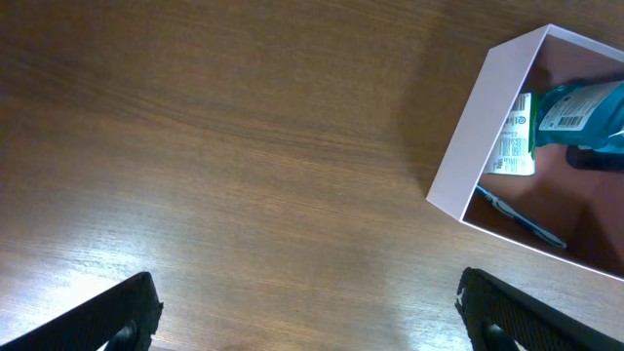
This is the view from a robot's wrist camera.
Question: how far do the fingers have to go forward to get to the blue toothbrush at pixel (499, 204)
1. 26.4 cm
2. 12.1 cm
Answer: 1

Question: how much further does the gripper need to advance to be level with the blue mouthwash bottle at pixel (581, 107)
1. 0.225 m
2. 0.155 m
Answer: 1

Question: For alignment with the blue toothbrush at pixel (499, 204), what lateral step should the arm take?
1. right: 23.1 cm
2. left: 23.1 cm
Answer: 1

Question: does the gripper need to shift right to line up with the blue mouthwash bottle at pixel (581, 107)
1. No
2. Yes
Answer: 2

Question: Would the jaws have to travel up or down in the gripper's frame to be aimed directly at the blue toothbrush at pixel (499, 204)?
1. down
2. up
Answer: 1

